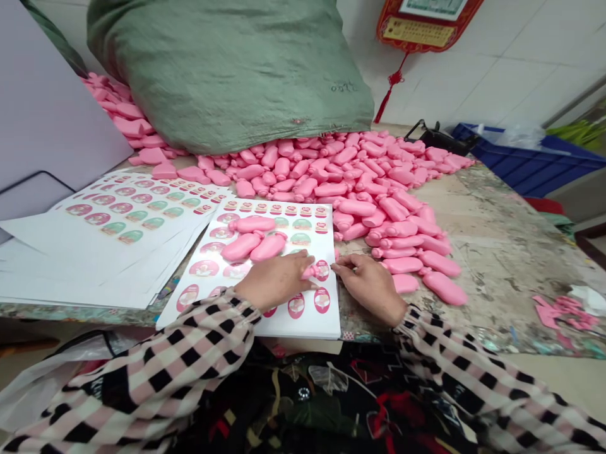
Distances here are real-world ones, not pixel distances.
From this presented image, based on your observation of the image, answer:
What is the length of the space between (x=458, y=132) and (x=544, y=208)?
0.847 m

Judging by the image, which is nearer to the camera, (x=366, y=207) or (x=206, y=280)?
(x=206, y=280)

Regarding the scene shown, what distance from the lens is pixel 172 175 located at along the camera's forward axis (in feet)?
1.673

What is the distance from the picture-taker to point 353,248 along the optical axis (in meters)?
0.416

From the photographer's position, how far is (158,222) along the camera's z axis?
0.403 m

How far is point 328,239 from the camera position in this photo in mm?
398

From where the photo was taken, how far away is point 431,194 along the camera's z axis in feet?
1.923

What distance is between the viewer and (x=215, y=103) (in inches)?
18.62

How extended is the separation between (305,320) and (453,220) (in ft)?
1.602

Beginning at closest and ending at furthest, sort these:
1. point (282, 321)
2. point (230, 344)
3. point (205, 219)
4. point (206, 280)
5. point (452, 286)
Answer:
1. point (230, 344)
2. point (282, 321)
3. point (206, 280)
4. point (452, 286)
5. point (205, 219)

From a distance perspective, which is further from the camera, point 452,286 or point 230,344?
point 452,286

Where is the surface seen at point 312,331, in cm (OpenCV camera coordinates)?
(1.4, 19.5, 28.2)

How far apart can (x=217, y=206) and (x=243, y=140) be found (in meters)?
0.239

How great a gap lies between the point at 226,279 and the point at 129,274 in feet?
0.543

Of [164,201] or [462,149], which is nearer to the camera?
[164,201]

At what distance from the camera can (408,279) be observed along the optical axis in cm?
35.4

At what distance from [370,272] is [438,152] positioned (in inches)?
26.72

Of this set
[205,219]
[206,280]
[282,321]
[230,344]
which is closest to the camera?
[230,344]

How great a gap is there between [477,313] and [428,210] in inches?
11.07

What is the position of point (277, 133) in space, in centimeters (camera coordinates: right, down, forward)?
(-6.4, -31.4, 49.6)

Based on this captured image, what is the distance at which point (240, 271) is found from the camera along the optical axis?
33.2cm

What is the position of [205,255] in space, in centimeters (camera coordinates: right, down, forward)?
(-16.8, 6.6, 34.1)

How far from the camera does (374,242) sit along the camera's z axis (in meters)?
0.416
